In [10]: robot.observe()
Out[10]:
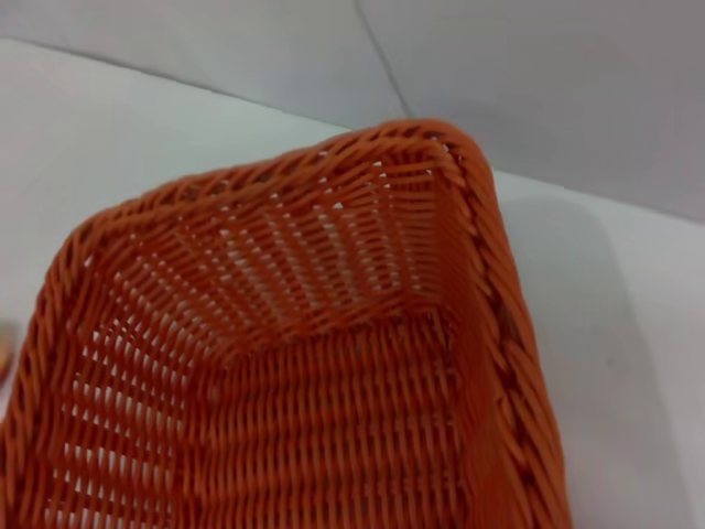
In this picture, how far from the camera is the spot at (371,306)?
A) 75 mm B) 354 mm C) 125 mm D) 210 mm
B
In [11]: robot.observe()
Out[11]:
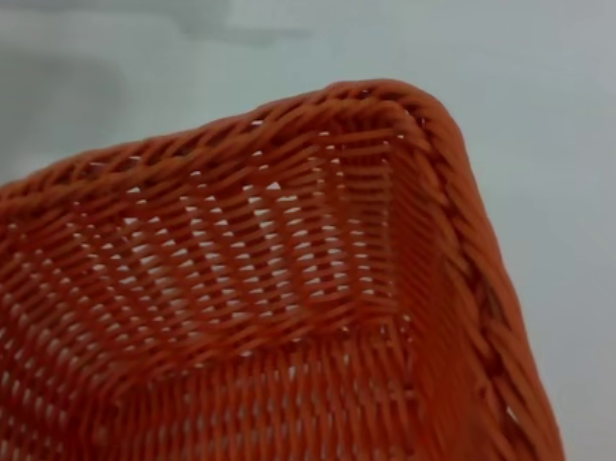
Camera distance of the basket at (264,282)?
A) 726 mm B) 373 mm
B
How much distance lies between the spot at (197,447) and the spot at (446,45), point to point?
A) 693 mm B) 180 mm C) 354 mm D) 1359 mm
C
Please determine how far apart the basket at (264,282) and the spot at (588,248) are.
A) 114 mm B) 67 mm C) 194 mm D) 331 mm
C
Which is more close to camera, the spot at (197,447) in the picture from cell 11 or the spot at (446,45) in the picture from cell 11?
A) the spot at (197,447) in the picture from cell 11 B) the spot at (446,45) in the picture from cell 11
A
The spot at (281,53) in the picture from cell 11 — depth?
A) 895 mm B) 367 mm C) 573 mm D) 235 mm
C
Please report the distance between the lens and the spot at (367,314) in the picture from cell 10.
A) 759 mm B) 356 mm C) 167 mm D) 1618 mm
B
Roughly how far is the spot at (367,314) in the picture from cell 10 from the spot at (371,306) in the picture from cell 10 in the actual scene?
5 mm
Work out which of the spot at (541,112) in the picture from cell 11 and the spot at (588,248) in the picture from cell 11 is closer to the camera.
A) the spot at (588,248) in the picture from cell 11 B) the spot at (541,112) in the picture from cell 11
A
